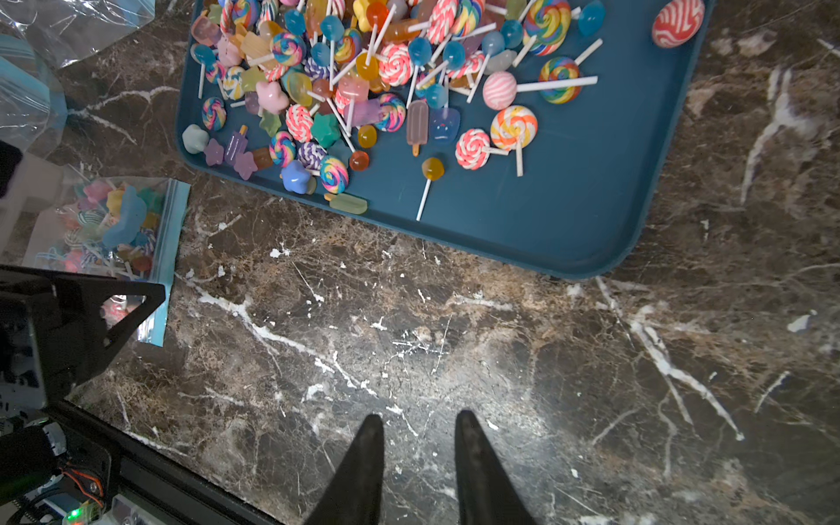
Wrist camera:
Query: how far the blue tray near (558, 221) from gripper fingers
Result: 15.0 cm
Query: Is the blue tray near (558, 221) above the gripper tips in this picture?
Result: yes
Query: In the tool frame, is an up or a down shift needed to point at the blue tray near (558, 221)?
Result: up
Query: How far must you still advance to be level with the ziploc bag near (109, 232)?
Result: 20.8 cm
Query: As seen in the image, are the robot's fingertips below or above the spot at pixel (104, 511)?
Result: above
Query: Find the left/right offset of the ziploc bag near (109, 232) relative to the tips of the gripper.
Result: 30.9 cm left
